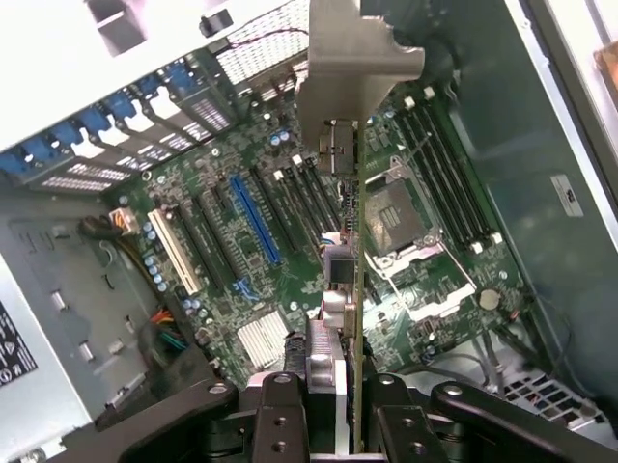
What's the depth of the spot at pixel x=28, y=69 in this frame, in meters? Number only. 0.371
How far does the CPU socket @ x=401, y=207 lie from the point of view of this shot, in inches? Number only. 14.2
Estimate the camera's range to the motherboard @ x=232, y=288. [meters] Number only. 0.367
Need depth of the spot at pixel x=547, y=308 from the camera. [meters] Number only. 0.352
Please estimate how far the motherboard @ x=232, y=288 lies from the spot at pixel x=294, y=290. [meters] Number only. 0.060
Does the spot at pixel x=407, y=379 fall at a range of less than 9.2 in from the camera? no
